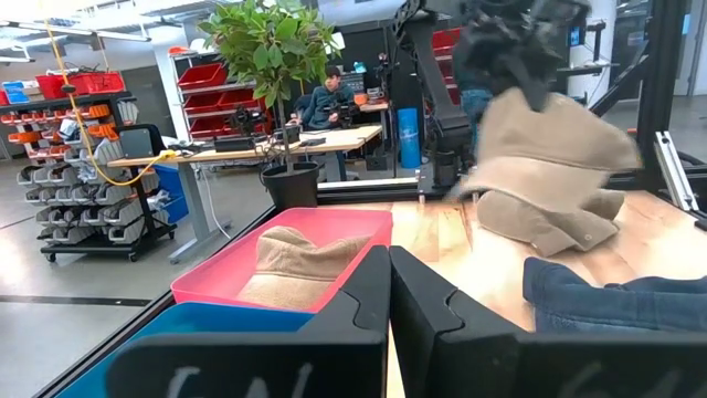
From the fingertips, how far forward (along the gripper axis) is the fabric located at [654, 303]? The fabric located at [654, 303] is 13.9 centimetres ahead.
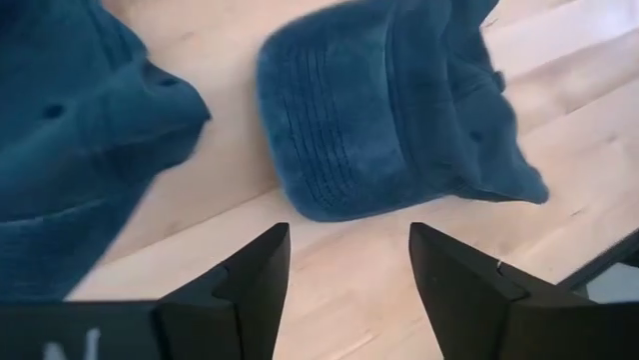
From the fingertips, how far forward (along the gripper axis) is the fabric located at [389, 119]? The fabric located at [389, 119] is 9.2 centimetres ahead.
